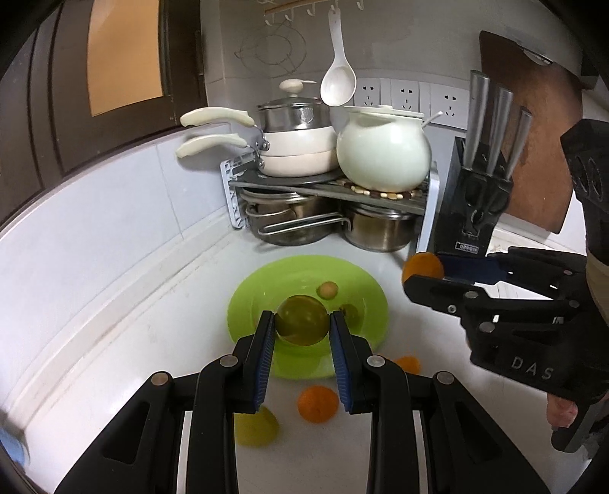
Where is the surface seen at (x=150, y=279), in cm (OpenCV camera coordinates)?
(-28.0, 4.1, 36.7)

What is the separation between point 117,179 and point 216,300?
0.867 ft

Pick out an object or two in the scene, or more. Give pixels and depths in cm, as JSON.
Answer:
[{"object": "green fruit", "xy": [302, 320], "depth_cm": 11.1}, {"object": "green plate", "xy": [251, 288], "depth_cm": 35.2}]

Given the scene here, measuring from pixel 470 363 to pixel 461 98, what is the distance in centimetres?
47.6

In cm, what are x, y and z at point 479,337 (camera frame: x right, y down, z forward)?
(7.1, 3.2, 7.0)

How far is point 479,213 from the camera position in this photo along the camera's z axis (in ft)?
0.882

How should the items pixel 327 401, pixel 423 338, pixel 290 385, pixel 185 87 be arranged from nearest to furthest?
pixel 327 401
pixel 290 385
pixel 423 338
pixel 185 87

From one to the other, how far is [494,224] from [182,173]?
0.551 metres

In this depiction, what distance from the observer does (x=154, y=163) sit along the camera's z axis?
1.074 ft

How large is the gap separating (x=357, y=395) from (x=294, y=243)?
407 mm

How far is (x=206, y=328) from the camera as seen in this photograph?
0.312m

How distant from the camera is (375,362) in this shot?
7.3 cm

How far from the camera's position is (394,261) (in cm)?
40.9

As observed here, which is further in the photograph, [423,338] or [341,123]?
[341,123]

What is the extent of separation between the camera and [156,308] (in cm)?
34.3

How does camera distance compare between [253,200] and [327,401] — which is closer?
[327,401]

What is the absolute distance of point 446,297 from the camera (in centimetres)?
10.7

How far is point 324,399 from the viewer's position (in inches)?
7.57
